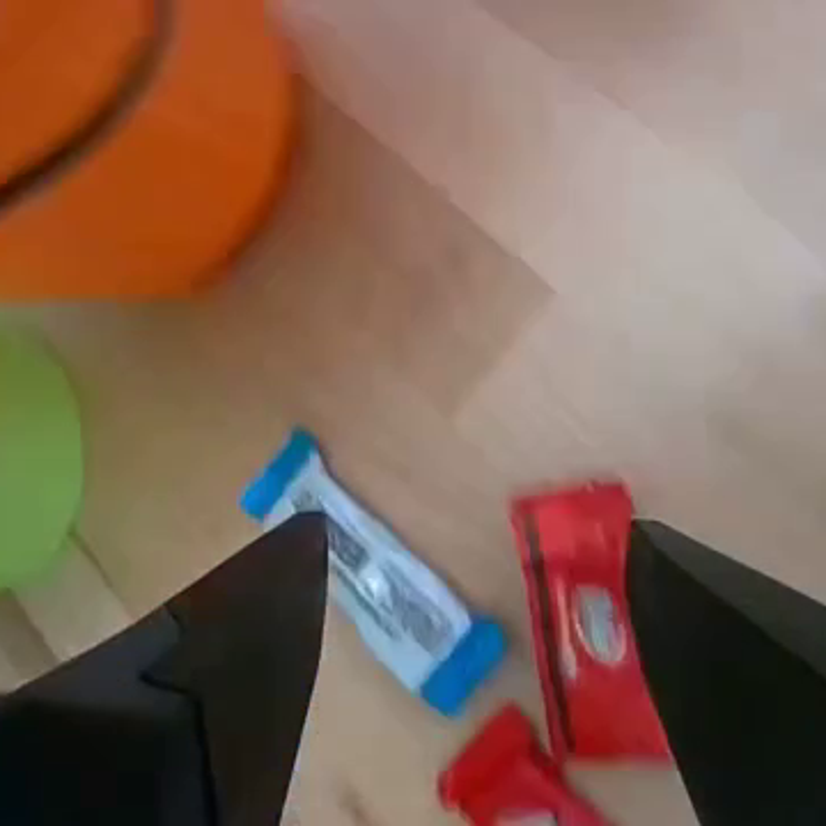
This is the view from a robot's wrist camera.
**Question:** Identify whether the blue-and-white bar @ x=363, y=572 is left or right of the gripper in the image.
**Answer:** left

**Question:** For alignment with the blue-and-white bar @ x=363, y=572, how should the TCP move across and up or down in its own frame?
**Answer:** left by 1.0 in / down by 2.5 in

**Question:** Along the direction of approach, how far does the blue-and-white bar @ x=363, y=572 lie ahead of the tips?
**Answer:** 3.8 in

